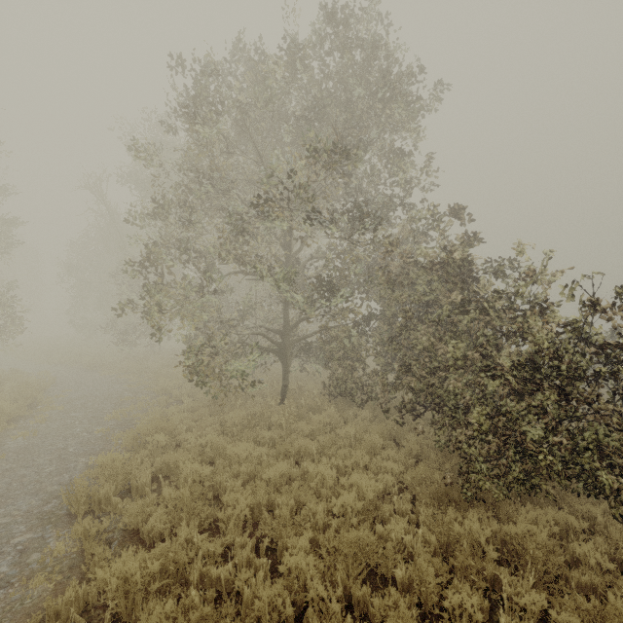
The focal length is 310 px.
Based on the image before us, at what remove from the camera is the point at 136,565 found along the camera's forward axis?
3596mm

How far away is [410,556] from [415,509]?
1.21 m

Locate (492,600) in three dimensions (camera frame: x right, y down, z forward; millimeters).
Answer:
(2337, 3735, 4031)

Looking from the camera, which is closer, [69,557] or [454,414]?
[69,557]

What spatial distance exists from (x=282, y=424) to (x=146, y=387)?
888cm

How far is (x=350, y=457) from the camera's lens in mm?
7848

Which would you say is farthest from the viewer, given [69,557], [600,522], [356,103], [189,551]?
[356,103]

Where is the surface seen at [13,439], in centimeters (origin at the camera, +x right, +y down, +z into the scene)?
(-804, 345, 840)

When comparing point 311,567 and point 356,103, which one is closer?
point 311,567

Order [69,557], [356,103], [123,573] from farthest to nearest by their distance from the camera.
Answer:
[356,103]
[69,557]
[123,573]

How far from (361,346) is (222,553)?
7801mm

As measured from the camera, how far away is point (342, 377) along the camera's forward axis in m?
10.8

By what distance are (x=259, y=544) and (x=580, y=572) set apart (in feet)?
14.4

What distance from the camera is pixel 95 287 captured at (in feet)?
81.6

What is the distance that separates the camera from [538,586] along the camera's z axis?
13.3 feet

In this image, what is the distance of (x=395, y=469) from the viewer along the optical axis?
666 cm

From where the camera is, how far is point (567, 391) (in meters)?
4.32

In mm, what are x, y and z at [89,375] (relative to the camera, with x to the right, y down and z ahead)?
(-11972, 3432, 16766)

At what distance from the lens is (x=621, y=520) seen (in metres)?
5.69

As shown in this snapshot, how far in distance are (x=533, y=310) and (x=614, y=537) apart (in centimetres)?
353

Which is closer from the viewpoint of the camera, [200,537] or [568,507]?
[200,537]

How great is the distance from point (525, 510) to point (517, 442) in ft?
3.92

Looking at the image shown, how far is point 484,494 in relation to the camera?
560 centimetres
